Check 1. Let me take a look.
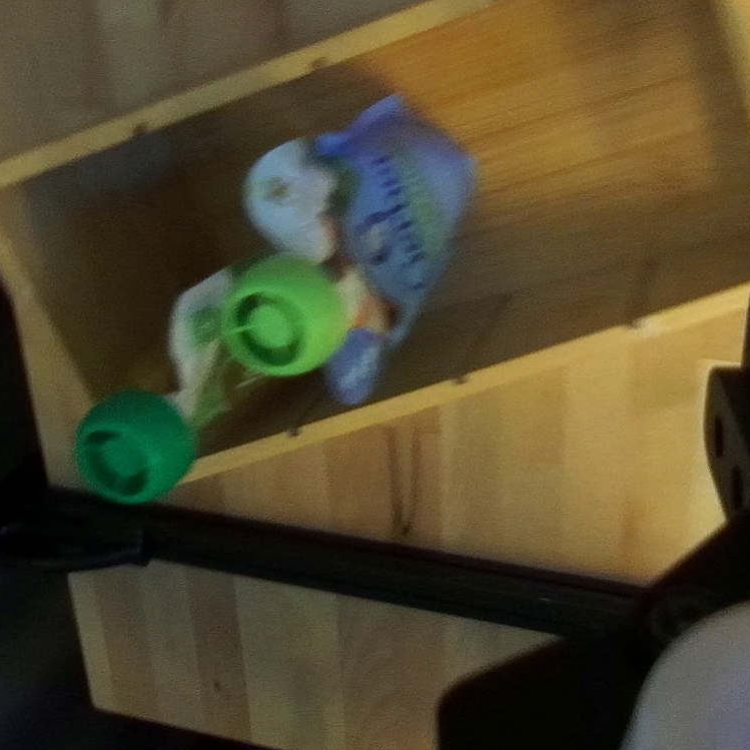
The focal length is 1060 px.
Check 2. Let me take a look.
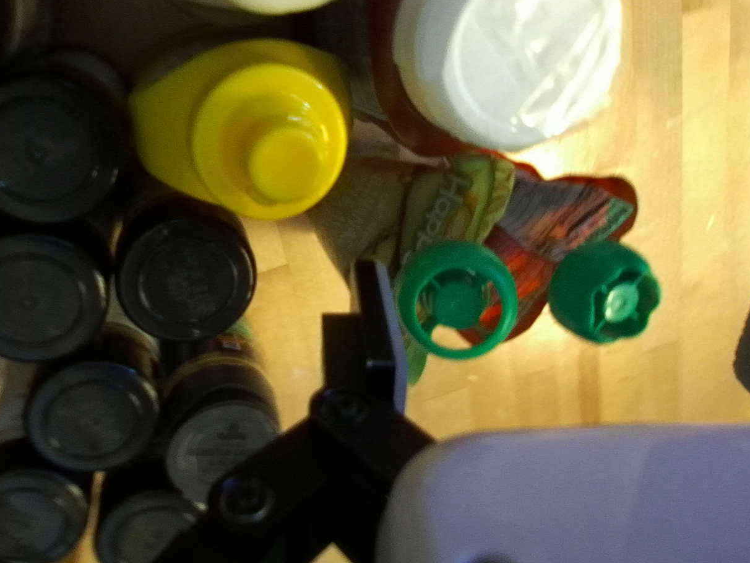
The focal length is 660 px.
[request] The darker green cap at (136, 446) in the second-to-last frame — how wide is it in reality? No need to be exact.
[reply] 36 millimeters.
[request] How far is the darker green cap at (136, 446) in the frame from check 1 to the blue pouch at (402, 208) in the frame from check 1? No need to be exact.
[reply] 116 millimeters.
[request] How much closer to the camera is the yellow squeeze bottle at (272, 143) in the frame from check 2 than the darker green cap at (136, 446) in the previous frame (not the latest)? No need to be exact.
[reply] 155 millimeters.
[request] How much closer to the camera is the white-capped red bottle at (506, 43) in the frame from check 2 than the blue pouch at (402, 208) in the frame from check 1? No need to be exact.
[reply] 202 millimeters.
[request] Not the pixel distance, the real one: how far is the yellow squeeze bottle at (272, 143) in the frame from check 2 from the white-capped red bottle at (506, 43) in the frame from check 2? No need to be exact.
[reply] 62 millimeters.
